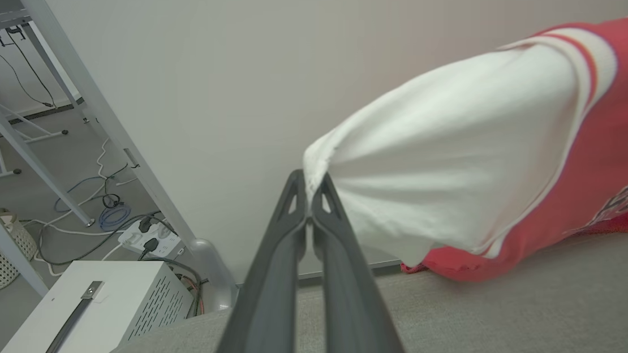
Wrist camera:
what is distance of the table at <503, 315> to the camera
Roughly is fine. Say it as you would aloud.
Twenty-four centimetres.
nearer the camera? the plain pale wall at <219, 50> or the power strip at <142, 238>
The plain pale wall.
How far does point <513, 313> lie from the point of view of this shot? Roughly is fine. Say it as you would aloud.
Twenty-four centimetres.
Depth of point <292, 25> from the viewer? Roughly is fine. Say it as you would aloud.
Twenty-nine centimetres.
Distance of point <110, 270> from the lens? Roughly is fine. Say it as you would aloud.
Fifty-nine centimetres.
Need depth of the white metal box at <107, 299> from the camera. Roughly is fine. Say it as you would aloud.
Fifty-three centimetres.
